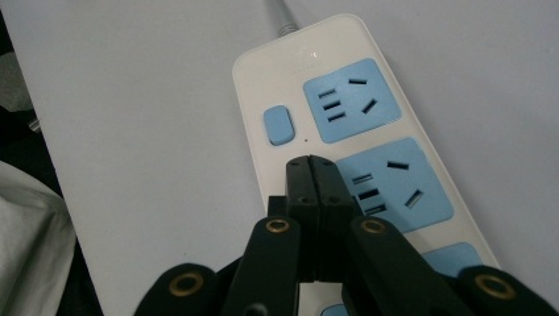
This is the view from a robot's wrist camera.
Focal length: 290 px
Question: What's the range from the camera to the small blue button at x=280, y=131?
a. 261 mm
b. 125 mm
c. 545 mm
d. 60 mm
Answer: b

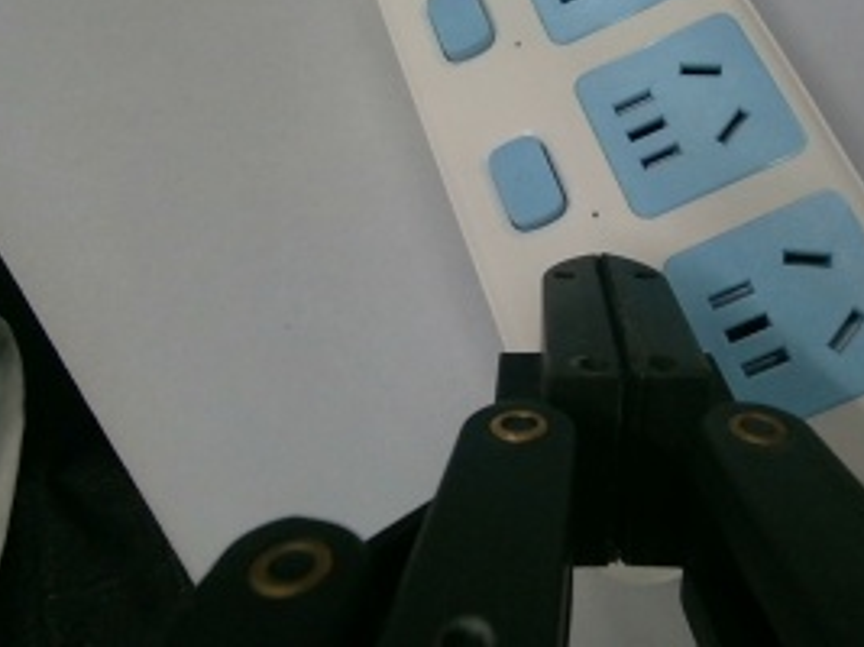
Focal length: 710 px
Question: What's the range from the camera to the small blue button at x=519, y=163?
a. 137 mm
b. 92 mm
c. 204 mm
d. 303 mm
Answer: a

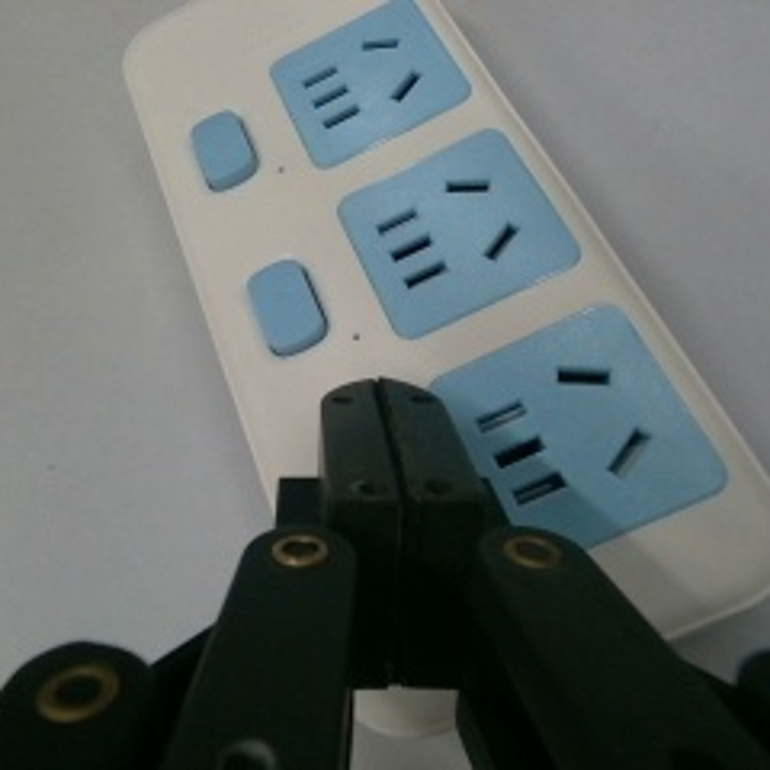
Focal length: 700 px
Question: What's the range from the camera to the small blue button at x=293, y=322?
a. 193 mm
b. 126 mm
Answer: b

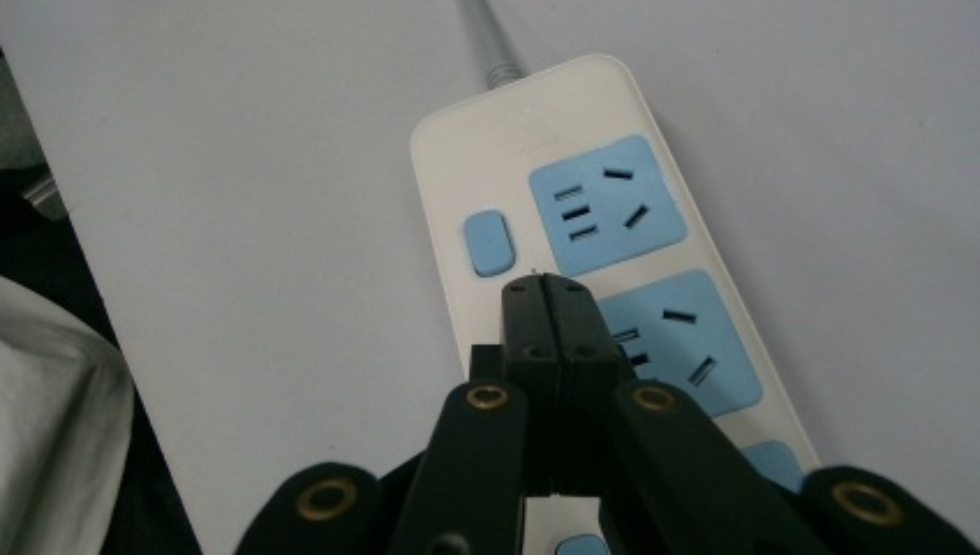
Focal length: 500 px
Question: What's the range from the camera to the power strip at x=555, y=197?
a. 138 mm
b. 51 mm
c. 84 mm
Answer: a

